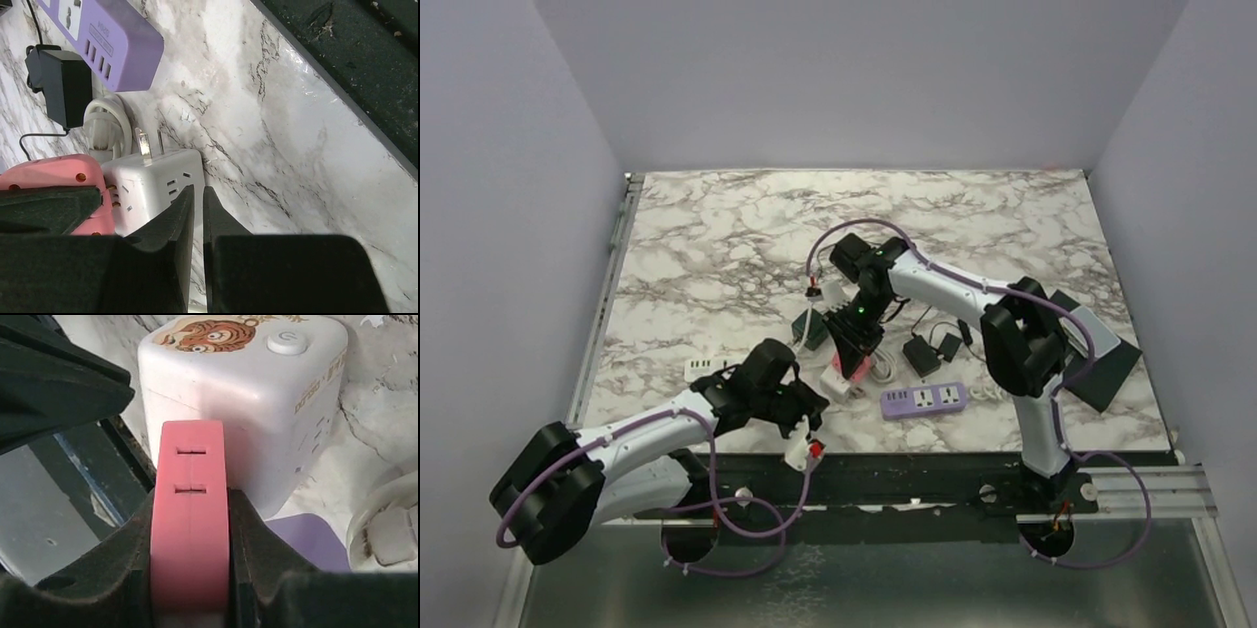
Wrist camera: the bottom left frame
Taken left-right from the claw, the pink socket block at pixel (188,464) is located 0.1 inches left.
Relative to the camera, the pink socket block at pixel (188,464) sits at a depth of 4.3 inches.
